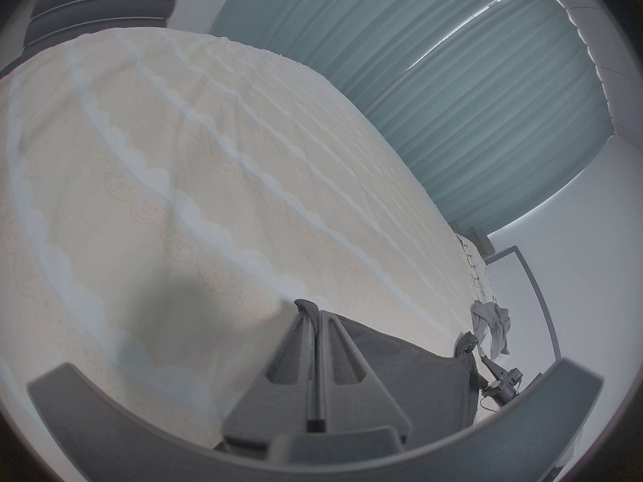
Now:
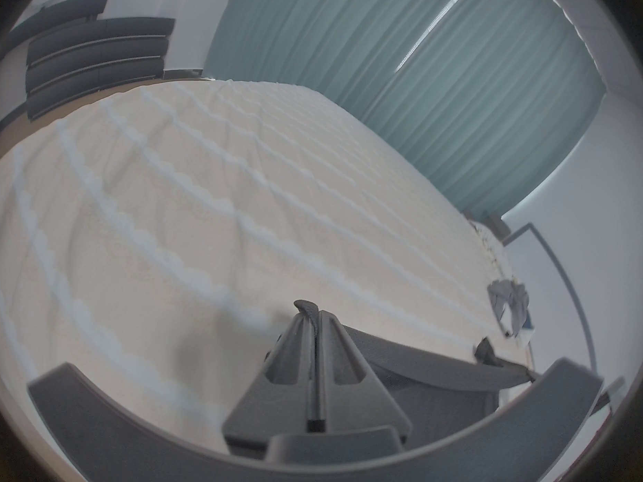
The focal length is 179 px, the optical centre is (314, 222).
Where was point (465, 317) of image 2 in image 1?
[454, 345]
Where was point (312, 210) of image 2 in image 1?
[297, 204]
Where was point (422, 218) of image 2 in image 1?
[420, 228]
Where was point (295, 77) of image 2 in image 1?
[302, 58]
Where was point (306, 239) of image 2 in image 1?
[282, 249]
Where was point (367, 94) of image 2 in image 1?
[374, 89]
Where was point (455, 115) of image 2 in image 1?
[460, 126]
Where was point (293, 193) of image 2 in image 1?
[273, 175]
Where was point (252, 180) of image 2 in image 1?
[216, 148]
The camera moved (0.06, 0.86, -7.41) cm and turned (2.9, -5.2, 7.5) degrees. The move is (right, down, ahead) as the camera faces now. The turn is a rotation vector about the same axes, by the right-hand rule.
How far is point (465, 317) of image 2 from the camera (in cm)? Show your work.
Same point in image 1: (454, 345)
Lens distortion: too large to triangulate
Depth: about 29.3 cm
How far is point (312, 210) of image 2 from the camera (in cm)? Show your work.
Same point in image 1: (297, 204)
Lens distortion: small
Corrected for the turn = (297, 204) rotated by (-2.9, 5.2, -7.5) degrees = (312, 214)
Shift in y = 214 - 210 = 4 px, too small to triangulate
Depth: about 24.0 cm
